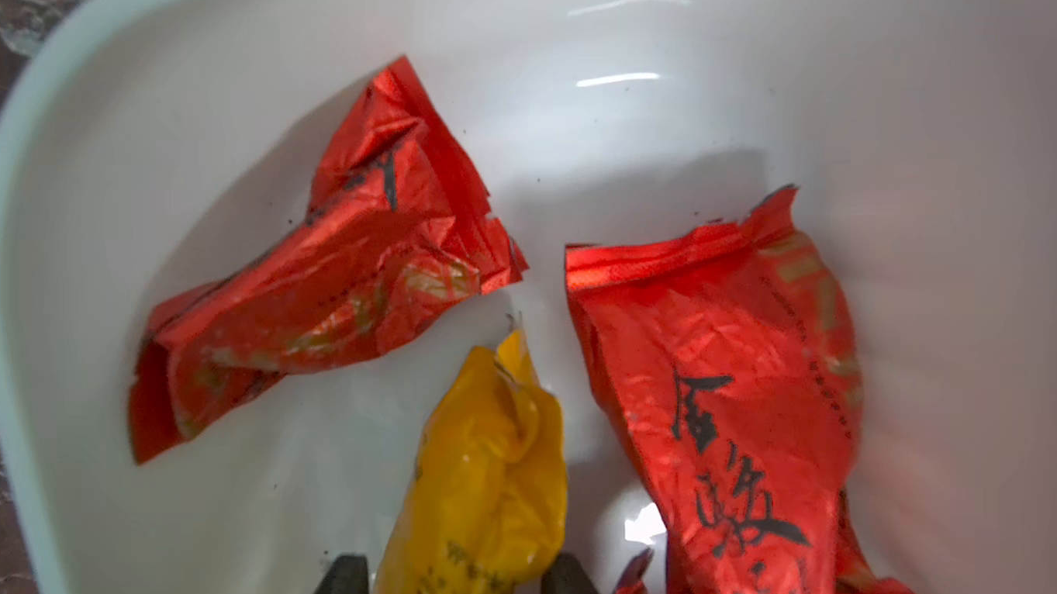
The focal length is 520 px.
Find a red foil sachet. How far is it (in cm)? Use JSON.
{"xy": [399, 246], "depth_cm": 11.6}
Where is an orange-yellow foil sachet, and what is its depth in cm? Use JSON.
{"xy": [477, 537], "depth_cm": 8.6}
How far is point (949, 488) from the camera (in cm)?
9.5
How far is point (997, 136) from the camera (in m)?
0.073
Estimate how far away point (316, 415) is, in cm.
14.3
